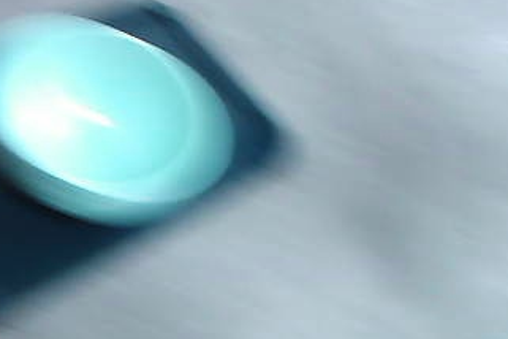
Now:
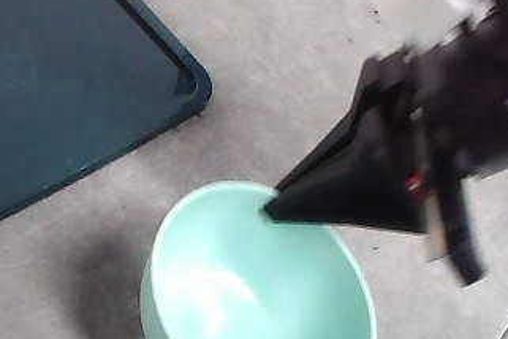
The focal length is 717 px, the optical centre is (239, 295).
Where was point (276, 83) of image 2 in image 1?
[349, 137]
